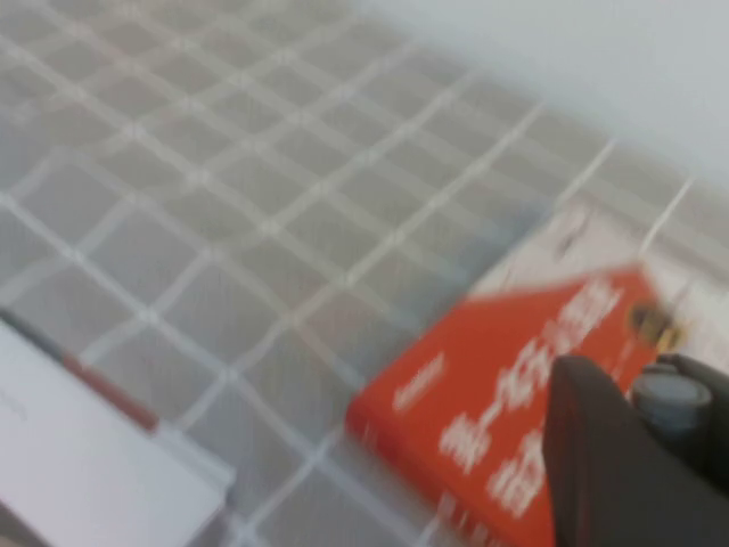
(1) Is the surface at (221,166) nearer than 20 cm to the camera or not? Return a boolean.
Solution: False
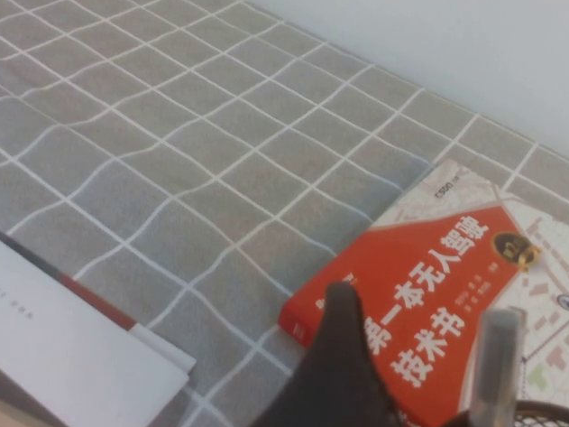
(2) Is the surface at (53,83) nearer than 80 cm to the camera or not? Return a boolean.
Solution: True
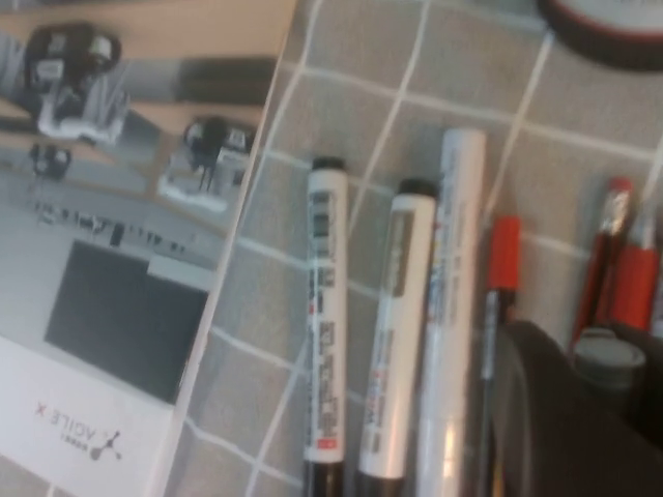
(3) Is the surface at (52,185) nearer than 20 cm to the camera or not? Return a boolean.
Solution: False
